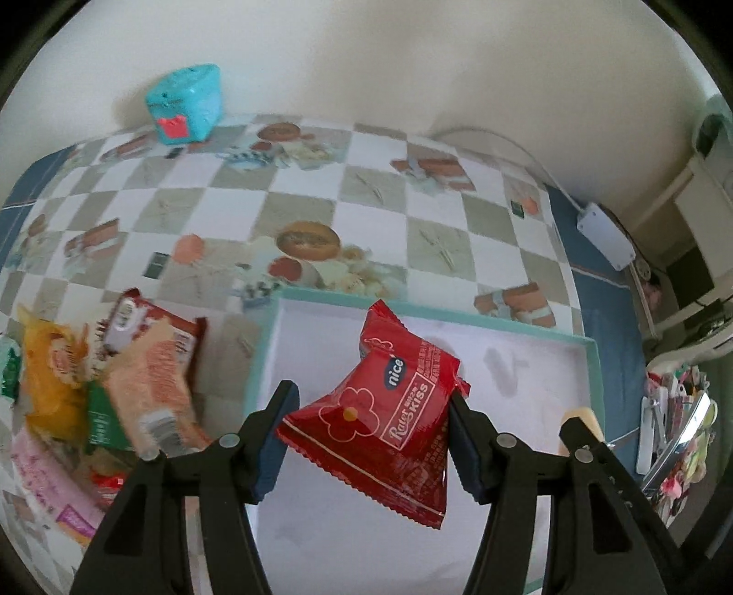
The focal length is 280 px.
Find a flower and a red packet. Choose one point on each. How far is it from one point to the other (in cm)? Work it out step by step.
Flower: pixel (352, 418), depth: about 8.5 cm
Red packet: pixel (378, 435), depth: about 8.4 cm
Difference in the image plane: about 1.0 cm
Depth difference = 8.5 - 8.4 = 0.1 cm
Distance = sqrt(difference in the image plane^2 + depth difference^2) = sqrt(1.0^2 + 0.1^2) = 1.0 cm
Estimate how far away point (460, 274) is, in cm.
24.0
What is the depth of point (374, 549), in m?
0.142
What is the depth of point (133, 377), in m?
0.105
